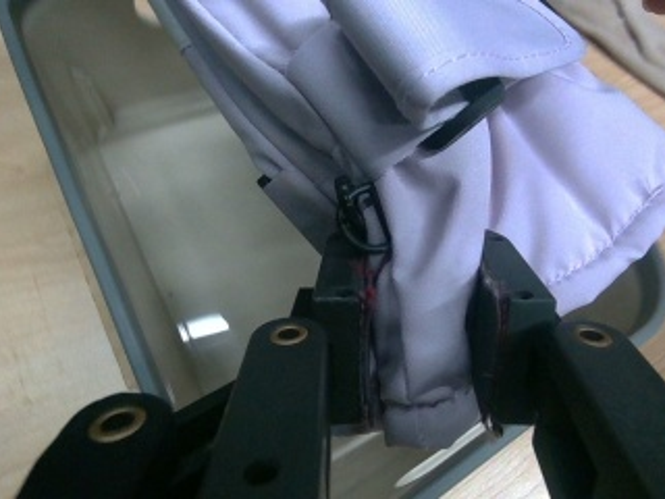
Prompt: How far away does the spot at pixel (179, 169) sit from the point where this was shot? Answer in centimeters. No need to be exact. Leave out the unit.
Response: 27

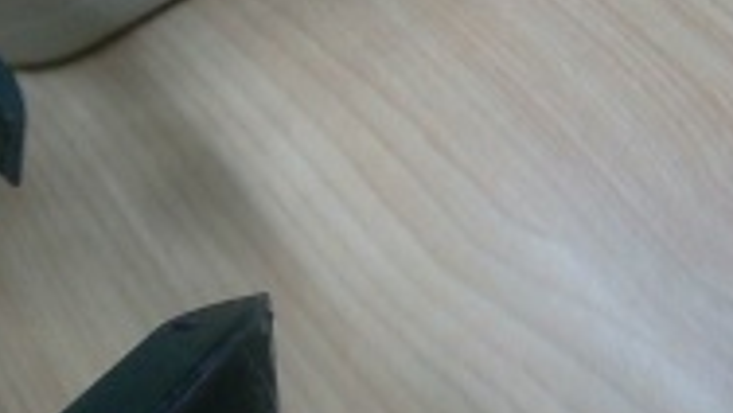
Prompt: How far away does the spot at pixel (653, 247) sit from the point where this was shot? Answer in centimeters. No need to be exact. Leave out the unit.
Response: 17

